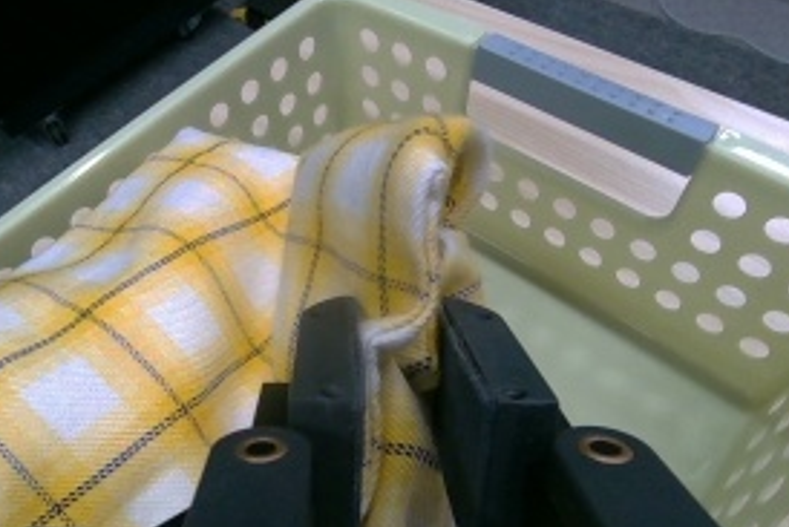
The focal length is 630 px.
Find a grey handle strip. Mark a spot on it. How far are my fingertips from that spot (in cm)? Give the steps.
Where the fingertips would meet: at (385, 344), depth ~ 11.2 cm
Grey handle strip: at (594, 102), depth ~ 18.7 cm
Ahead = object depth - fingertip depth = 18.7 - 11.2 = 7.5 cm
Right of the fingertips ~ 6.9 cm
Down from the fingertips ~ -6.8 cm
Distance = sqrt(ahead**2 + right**2 + down**2) = sqrt(7.5**2 + 6.9**2 + (-6.8)**2) = 12.3 cm
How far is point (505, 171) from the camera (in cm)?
23.1
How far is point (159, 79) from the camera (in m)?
1.322
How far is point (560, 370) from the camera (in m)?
0.229
